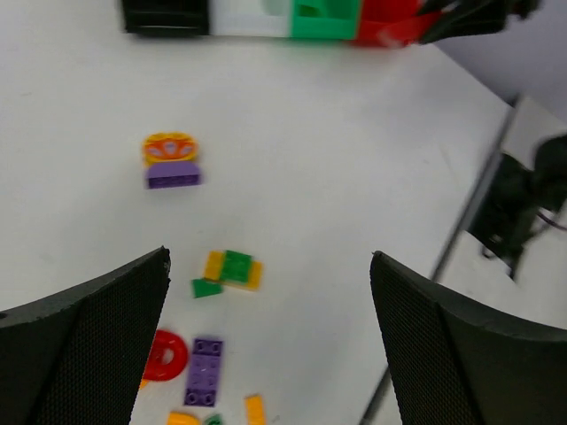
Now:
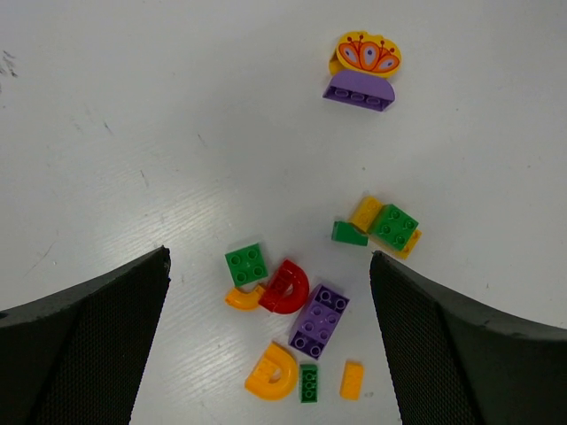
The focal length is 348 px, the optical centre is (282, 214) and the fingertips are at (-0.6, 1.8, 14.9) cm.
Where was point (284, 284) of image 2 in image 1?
[160, 351]
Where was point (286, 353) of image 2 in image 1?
[186, 416]
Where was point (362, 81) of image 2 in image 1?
[172, 167]
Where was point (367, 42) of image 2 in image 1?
[165, 139]
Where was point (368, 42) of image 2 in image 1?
[165, 139]
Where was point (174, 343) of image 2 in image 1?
out of view
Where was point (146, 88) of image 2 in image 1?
out of view
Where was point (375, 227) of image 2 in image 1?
[219, 272]
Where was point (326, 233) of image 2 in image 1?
[186, 295]
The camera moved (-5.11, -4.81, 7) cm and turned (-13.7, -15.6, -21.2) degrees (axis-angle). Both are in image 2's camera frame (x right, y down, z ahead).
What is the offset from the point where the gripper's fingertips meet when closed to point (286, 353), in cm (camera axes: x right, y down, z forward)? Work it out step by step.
Same point in image 1: (186, 416)
Lens distortion: small
With the camera's turn undone = (186, 416) rotated by (13.7, 15.6, 21.2) degrees = (243, 286)
Parallax in y = 286 - 353 = -67 px
Pixels from centre = 286 - 214 = 72 px
Depth = (focal length * move down - pixels from centre * move ahead) / parallax = (348 * (-4.81) - 72 * 7) / (-67) = (-1673.88 - 504) / (-67) = -2177.88 / (-67) = 32.5 cm
Right of the camera = (x - centre x) * depth / focal length = (286 - 282) * 32.5 / 348 = 0.4 cm
Down from the camera = (y - centre y) * depth / focal length = (353 - 214) * 32.5 / 348 = 13.0 cm
From the fingertips = (right, down, depth) - fingertips = (0.4, 13.0, 32.5) - (-0.6, 1.8, 14.9) = (1.0, 11.2, 17.6) cm
Between the fingers? no
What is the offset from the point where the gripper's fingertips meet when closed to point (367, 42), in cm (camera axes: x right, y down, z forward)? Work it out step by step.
Same point in image 1: (165, 139)
Lens distortion: small
With the camera's turn undone = (165, 139) rotated by (13.7, 15.6, 21.2) degrees = (308, 29)
Parallax in x = 308 - 367 = -59 px
Pixels from centre = 308 - 282 = 26 px
Depth = (focal length * move right - pixels from centre * move ahead) / parallax = (348 * (-5.11) - 26 * 7) / (-59) = (-1778.28 - 182) / (-59) = -1960.28 / (-59) = 33.2 cm
Right of the camera ~ 8.2 cm
Down from the camera ~ -16.7 cm
From the fingertips = (right, down, depth) - fingertips = (8.2, -16.7, 33.2) - (-0.6, 1.8, 14.9) = (8.8, -18.5, 18.3) cm
Between the fingers? no
